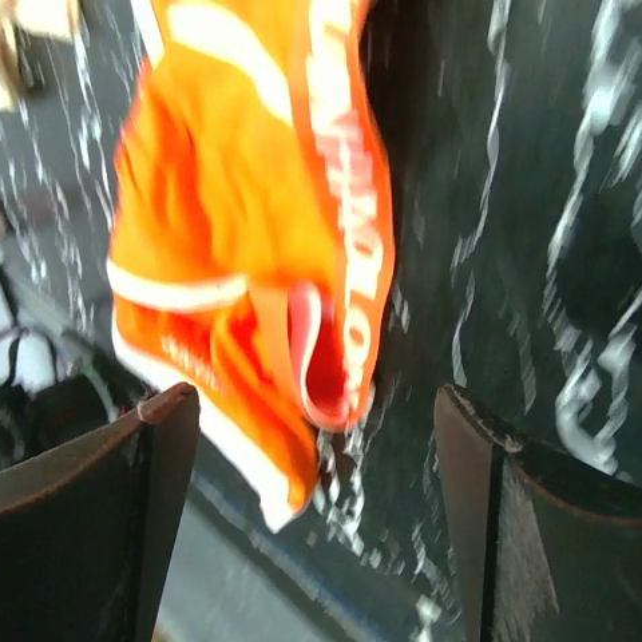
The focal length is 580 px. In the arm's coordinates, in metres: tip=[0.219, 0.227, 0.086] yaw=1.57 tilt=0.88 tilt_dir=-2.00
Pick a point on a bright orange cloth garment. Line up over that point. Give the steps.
Bright orange cloth garment: at (250, 264)
Going straight down, the gripper lands at: (478, 304)
Error right in the picture: about -0.104 m
Error up in the picture: about -0.015 m, after correcting for the viewing angle (in raw pixels, the point is above the landing spot)
Picture right, in the arm's axes = (cos(yaw), sin(yaw)) = (cos(1.57), sin(1.57)) = (0.001, 1.000)
Picture up, in the arm's axes = (-sin(yaw), cos(yaw)) = (-1.000, 0.001)
Move = error right * picture right + error up * picture up = -0.104 * (0.001, 1.000) + (-0.015) * (-1.000, 0.001) = (0.015, -0.104) m
Goal = tip + move = (0.219, 0.227) + (0.015, -0.104) = (0.234, 0.123) m
Length of the move = sqrt(0.015^2 + (-0.104)^2) = 0.105 m
Already lined up (within 0.02 m)? 0.105 >= 0.02, so no
